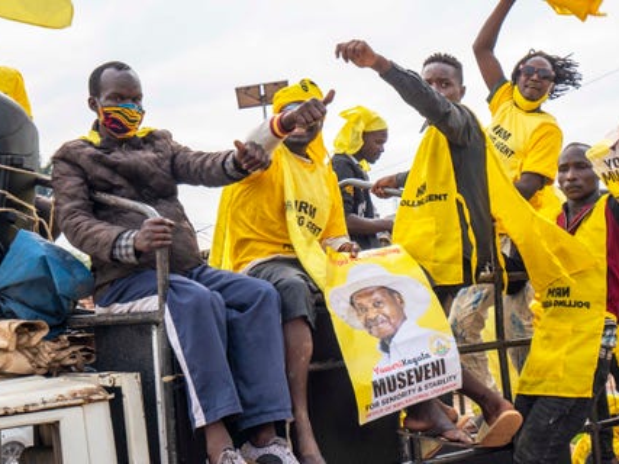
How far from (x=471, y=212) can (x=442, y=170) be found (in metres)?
0.21

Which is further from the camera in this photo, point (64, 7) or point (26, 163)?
point (64, 7)

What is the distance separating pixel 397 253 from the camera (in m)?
3.34

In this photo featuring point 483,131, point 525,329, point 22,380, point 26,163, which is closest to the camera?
point 22,380

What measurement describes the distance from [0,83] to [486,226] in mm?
2278

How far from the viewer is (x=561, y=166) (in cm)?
428

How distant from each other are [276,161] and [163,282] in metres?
1.20

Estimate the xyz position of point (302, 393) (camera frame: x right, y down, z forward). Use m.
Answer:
(-0.02, 0.55, 3.02)

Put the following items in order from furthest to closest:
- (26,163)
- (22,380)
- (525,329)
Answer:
(525,329) > (26,163) > (22,380)

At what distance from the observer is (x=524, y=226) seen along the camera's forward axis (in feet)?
11.7

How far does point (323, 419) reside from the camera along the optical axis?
10.8 feet

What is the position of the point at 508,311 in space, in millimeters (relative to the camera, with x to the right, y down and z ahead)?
(1008, 401, 4476)

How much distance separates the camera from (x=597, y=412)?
4.23 meters

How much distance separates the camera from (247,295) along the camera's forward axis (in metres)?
2.98

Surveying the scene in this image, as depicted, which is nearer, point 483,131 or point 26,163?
point 26,163

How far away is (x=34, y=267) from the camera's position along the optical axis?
281cm

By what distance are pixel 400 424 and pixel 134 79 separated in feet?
5.59

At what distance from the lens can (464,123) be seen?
3.53 metres

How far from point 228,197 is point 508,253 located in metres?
1.32

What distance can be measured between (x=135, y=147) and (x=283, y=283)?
765 millimetres

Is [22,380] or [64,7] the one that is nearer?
[22,380]

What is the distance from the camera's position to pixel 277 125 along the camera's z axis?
10.6 feet

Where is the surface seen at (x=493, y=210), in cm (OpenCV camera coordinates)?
(76, -9, 362)
